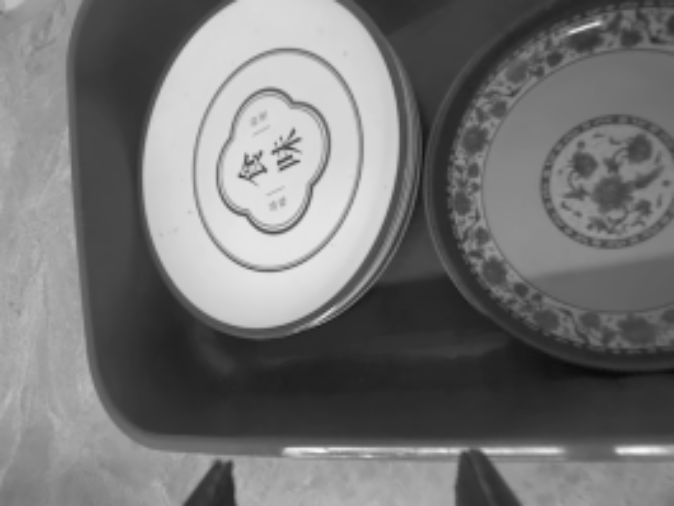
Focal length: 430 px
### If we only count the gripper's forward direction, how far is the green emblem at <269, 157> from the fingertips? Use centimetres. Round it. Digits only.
17

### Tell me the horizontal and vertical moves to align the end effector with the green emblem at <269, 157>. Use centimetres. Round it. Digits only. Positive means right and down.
-4, -2

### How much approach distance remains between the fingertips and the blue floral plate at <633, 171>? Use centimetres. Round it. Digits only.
12

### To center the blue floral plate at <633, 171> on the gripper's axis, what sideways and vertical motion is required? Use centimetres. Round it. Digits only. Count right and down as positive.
+12, -3

